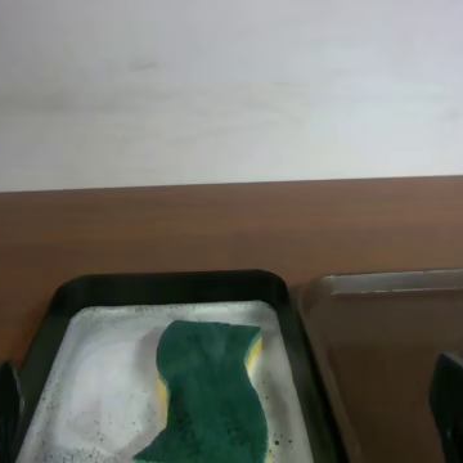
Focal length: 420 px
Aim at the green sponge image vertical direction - down
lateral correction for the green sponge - left 0.7 centimeters
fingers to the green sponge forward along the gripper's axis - 8.8 centimeters
